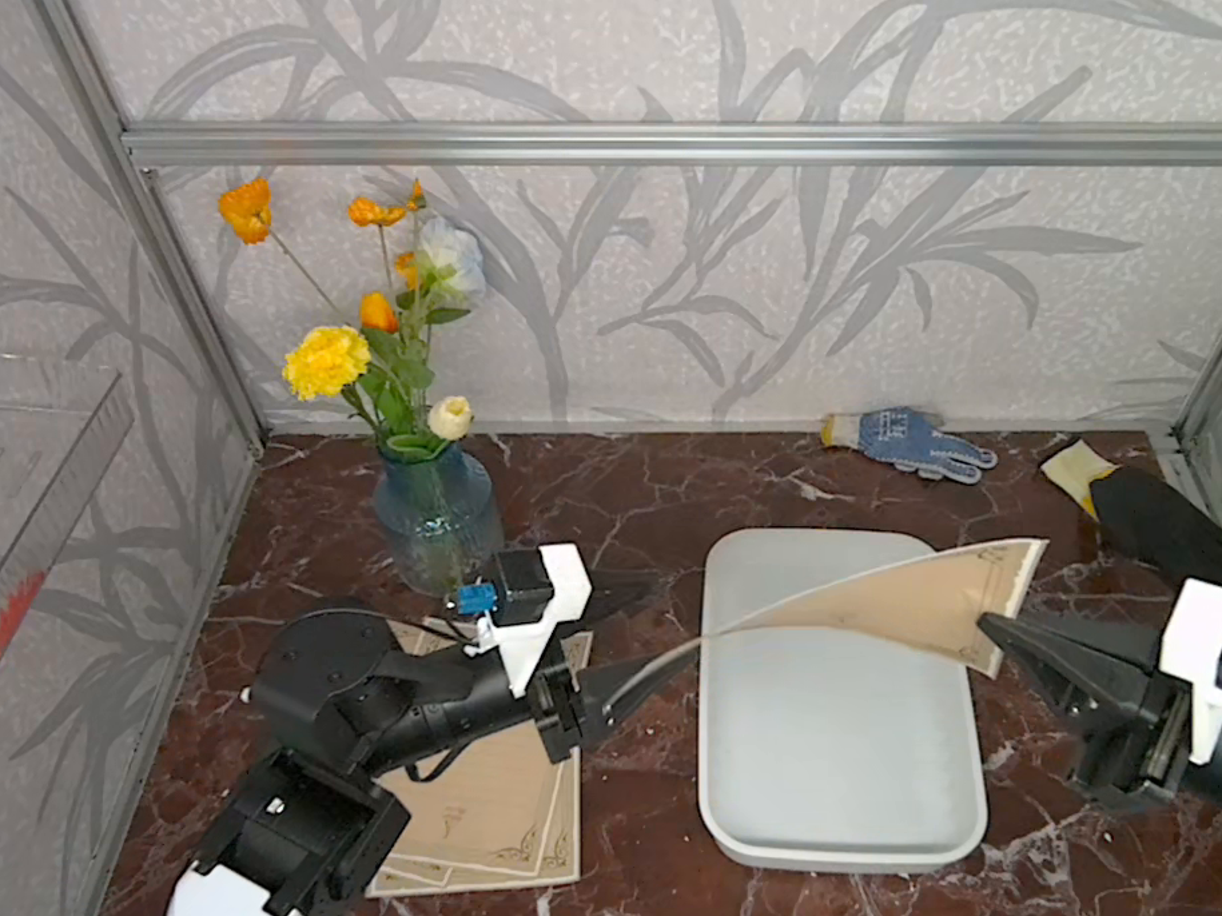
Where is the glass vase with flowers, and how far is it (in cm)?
(440, 522), 99.4 cm
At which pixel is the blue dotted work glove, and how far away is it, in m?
(906, 438), 1.206 m
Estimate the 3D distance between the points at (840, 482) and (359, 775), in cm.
78.4
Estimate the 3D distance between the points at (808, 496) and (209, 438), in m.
0.725
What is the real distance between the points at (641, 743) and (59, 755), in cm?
53.7
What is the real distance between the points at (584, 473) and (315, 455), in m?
0.339
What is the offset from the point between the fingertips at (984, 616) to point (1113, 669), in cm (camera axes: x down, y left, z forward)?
2.0, -4.6, -3.9
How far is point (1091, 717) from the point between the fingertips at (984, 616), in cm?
6.8
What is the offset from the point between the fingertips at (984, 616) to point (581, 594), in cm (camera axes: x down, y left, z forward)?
-0.9, 20.1, 1.5
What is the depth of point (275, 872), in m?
0.492
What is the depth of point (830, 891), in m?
0.875
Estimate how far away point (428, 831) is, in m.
0.906
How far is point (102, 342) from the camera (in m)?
0.974
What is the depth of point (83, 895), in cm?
92.4
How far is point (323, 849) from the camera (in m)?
0.498
